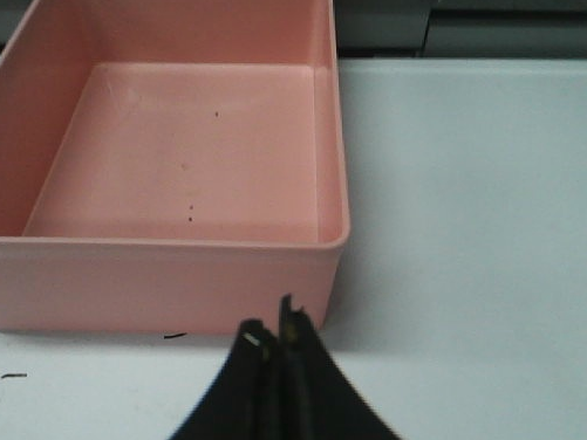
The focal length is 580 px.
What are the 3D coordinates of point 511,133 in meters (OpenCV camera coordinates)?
(0.189, -0.075, 0.511)

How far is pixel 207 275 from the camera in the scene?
313 mm

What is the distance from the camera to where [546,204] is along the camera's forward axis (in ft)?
1.498

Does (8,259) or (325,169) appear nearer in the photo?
(8,259)

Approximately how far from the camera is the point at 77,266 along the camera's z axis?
30.7cm

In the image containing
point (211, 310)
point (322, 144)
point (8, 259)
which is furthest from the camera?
point (322, 144)

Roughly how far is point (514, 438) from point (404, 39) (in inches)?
15.37

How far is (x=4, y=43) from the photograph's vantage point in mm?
575

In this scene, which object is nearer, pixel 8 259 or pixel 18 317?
pixel 8 259

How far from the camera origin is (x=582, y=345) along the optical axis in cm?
37.5

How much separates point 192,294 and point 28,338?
0.123 meters

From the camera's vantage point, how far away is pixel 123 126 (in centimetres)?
50.4

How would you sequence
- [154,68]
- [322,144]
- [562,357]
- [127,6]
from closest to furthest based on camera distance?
1. [562,357]
2. [322,144]
3. [127,6]
4. [154,68]

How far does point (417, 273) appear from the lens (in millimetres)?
410

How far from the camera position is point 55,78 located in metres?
0.476

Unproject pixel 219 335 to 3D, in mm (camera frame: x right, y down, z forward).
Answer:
(-47, 74, 371)

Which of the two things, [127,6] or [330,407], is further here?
[127,6]

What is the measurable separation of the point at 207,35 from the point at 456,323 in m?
0.345

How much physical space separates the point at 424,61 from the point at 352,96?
0.311ft

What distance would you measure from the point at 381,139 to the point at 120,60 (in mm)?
270

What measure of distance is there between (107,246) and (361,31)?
38.3 cm

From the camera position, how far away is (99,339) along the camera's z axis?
1.205ft

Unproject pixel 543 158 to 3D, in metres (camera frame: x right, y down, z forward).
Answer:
(0.206, -0.051, 0.491)
